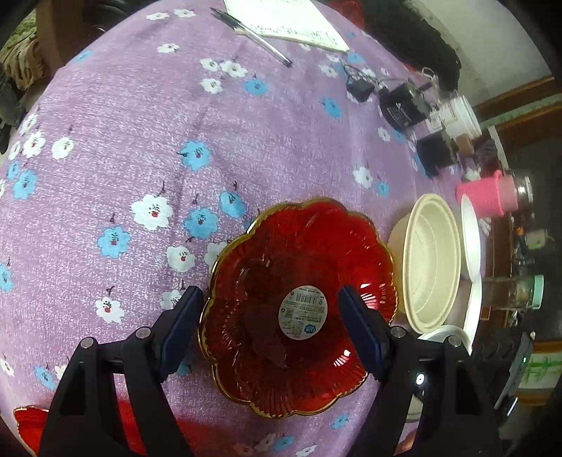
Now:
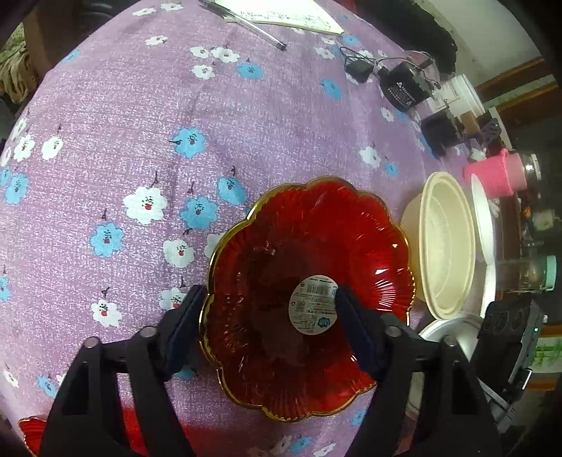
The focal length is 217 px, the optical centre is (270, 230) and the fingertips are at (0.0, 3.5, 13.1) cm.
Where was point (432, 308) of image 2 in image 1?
[412, 322]
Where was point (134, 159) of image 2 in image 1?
[142, 168]
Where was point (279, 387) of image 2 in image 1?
[266, 385]
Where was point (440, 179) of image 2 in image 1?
[429, 200]
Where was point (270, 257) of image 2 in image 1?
[264, 267]
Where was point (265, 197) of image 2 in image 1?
[264, 214]
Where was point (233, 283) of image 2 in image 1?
[232, 290]
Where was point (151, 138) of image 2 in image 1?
[160, 149]
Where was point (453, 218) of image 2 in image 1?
[441, 237]
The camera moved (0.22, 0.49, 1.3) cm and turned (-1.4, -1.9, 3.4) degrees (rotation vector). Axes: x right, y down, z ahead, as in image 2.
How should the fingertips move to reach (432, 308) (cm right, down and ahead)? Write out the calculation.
In image 1: (412, 322)
Lens distortion: too large to triangulate
Estimated depth ~ 13.4 cm
Right of the camera ~ 13.5 cm
Down from the camera ~ 6.5 cm
From the fingertips = (right, down, depth) - fingertips = (13.5, 6.5, 13.4) - (0.0, 3.5, 13.1) = (13.5, 3.0, 0.3) cm
Would closing now pinch that exact spot? no
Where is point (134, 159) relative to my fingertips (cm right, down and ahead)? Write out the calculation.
In image 1: (142, 168)
Lens distortion: too large to triangulate
Estimated depth ~ 11.1 cm
Right of the camera ~ -8.5 cm
Down from the camera ~ -4.4 cm
From the fingertips = (right, down, depth) - fingertips = (-8.5, -4.4, 11.1) - (0.0, 3.5, 13.1) = (-8.5, -7.9, -2.0) cm
Would closing now pinch that exact spot? no
